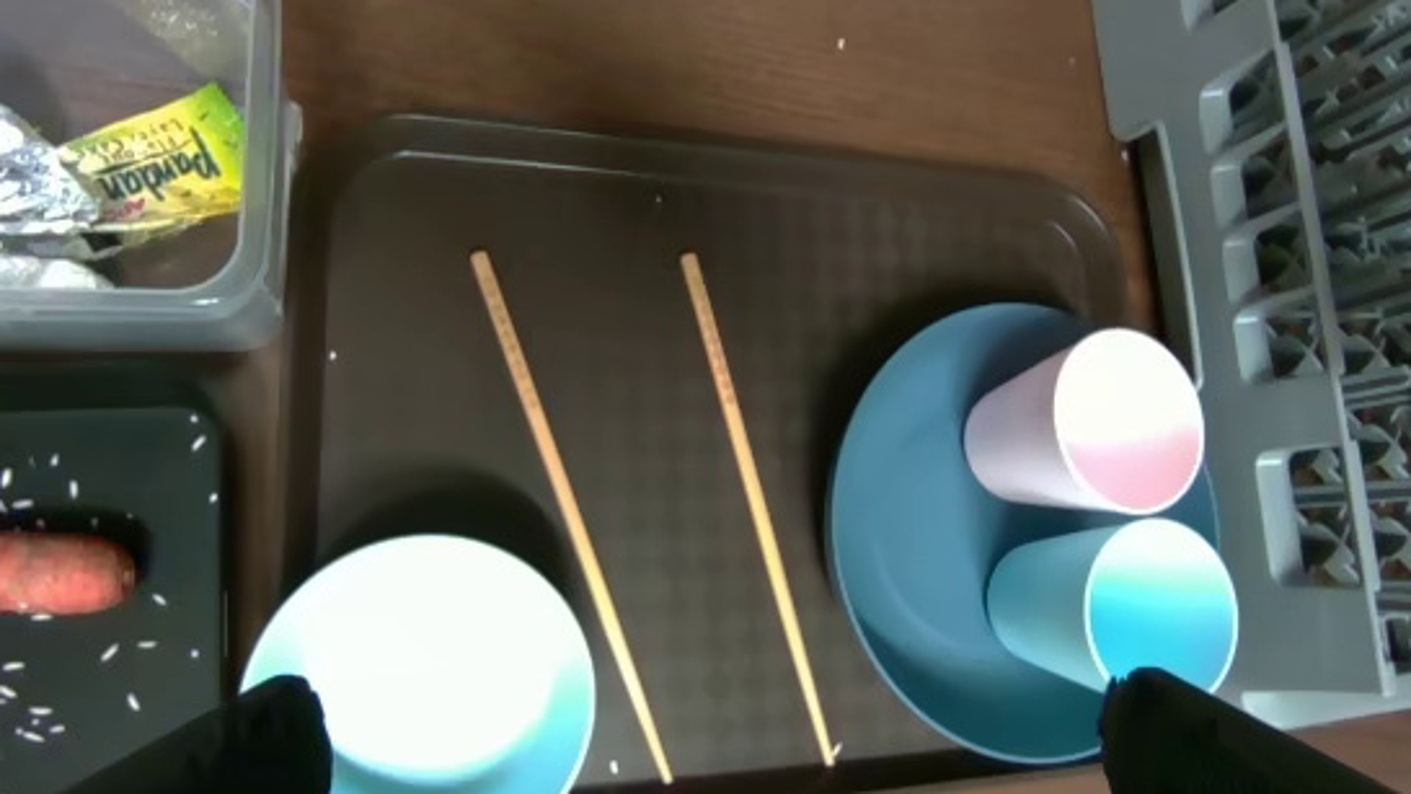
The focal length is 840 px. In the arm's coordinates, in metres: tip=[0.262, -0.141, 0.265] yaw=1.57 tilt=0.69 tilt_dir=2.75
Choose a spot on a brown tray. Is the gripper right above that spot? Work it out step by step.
Brown tray: at (394, 290)
Going straight down, the gripper lands at: (518, 611)
Offset right in the image ≈ -0.055 m
Offset up in the image ≈ 0.130 m
Image right, in the arm's axes = (cos(yaw), sin(yaw)) = (cos(1.57), sin(1.57)) = (0.001, 1.000)
Image up, in the arm's axes = (-sin(yaw), cos(yaw)) = (-1.000, 0.001)
Move = offset right · image right + offset up · image up = -0.055 · (0.001, 1.000) + 0.130 · (-1.000, 0.001) = (-0.130, -0.055) m
Goal = tip + move = (0.262, -0.141) + (-0.130, -0.055) = (0.132, -0.196) m
Length of the move = √((-0.130)² + (-0.055)²) = 0.141 m
Lined up (within 0.02 m)? 0.141 ≥ 0.02, so no
